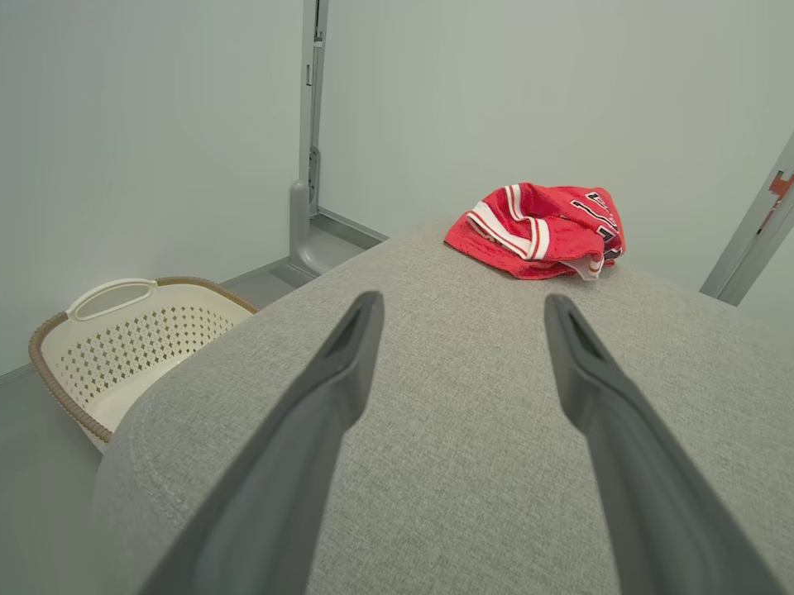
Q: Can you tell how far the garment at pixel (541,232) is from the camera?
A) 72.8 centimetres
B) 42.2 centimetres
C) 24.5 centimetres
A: B)
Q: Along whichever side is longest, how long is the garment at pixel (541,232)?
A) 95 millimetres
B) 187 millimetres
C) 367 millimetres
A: B)
